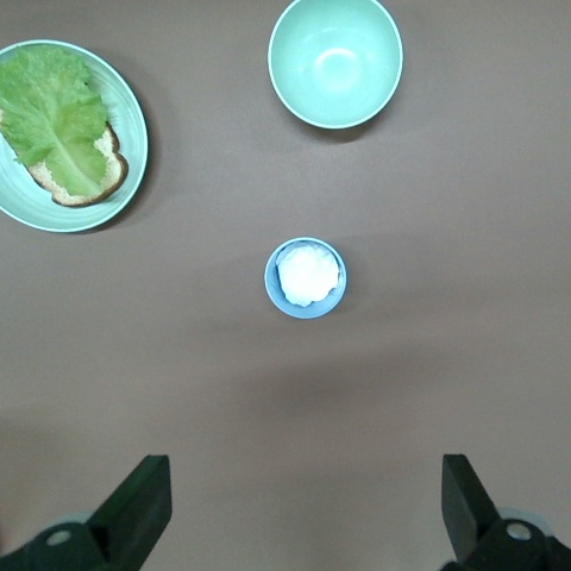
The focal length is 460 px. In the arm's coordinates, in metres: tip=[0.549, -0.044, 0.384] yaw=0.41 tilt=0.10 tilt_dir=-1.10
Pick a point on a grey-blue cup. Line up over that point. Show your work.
Grey-blue cup: pixel (306, 277)
Going straight down, the gripper lands at: (325, 285)
Gap right in the picture ~ -0.021 m
Gap up in the picture ~ 0.008 m
Picture right, in the arm's axes = (cos(yaw), sin(yaw)) = (cos(0.41), sin(0.41)) = (0.917, 0.399)
Picture up, in the arm's axes = (-sin(yaw), cos(yaw)) = (-0.399, 0.917)
Move = gap right * picture right + gap up * picture up = -0.021 * (0.917, 0.399) + 0.008 * (-0.399, 0.917) = (-0.022, -0.001) m
Goal = tip + move = (0.549, -0.044) + (-0.022, -0.001) = (0.527, -0.045) m
Distance to move = sqrt((-0.022)**2 + (-0.001)**2) = 0.022 m
Lined up before moving (within 0.02 m)? 0.022 >= 0.02, so no
